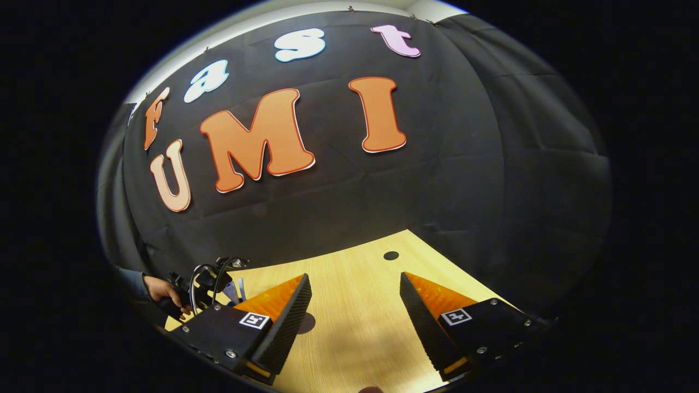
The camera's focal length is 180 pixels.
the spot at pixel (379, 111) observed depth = 0.488m
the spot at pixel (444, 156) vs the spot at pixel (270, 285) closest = the spot at pixel (270, 285)
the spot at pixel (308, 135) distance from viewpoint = 0.479m
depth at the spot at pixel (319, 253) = 0.639m
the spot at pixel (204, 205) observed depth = 0.484m
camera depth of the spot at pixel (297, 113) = 0.448m
